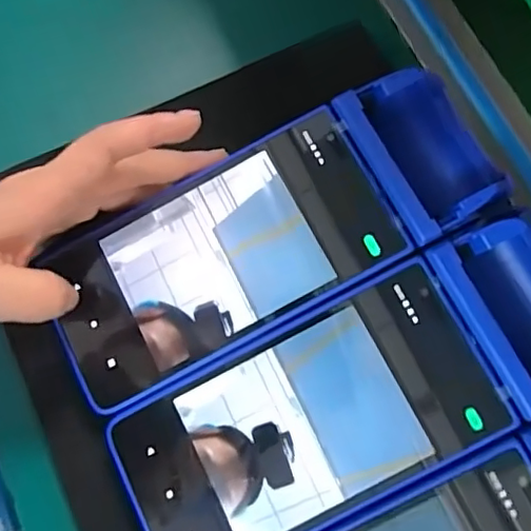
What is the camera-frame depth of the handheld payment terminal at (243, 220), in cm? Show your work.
Opposite edges: (69, 348), (465, 132)
Physical size across the view ≈ 22.0 cm
Size in the image = √((465 - 69)² + (348 - 132)²) = 451 px
Focal length ≈ 600 px
Distance from the camera = focal length · physical size / size in the image = 600 · 22.0 / 451 = 29.3 cm
